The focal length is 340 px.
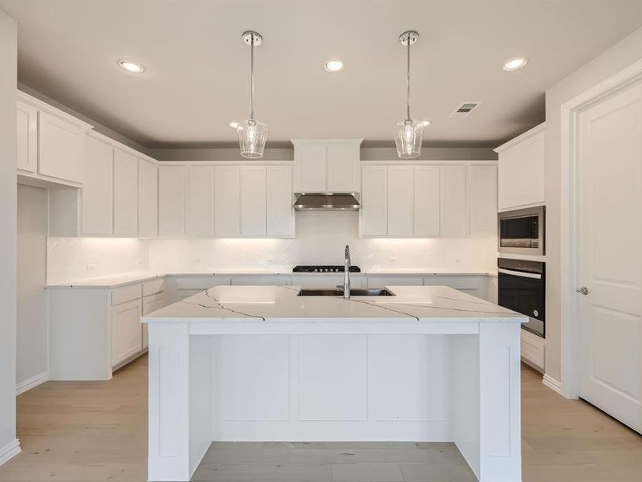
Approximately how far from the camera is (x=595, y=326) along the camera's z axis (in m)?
2.56

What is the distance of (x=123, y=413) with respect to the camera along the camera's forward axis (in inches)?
105

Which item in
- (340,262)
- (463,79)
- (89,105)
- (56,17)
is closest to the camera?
(56,17)

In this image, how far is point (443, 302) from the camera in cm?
216

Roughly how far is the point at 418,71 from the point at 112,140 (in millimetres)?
3211

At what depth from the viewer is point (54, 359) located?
3307 mm

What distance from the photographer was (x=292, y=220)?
4.66 m

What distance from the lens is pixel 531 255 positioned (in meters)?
3.18

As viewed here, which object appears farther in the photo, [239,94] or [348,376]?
[239,94]

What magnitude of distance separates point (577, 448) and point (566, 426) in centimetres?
26

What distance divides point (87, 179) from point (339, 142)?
2.82 m

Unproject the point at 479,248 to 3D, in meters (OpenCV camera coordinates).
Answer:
(2.31, 0.11, 4.92)

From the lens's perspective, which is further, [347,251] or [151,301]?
[151,301]

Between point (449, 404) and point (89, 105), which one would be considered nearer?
point (449, 404)

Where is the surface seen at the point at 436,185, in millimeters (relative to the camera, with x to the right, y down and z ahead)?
(1557, -742, 4577)

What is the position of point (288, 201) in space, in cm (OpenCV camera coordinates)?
(-44, -54, 467)

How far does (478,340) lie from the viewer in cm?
184

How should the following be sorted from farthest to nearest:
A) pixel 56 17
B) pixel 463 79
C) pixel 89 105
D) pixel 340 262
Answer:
pixel 340 262, pixel 89 105, pixel 463 79, pixel 56 17

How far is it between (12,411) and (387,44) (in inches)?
132

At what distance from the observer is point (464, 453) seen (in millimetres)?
2036

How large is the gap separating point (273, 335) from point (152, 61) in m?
2.23

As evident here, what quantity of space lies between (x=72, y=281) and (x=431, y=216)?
165 inches

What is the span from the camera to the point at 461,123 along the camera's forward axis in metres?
3.92
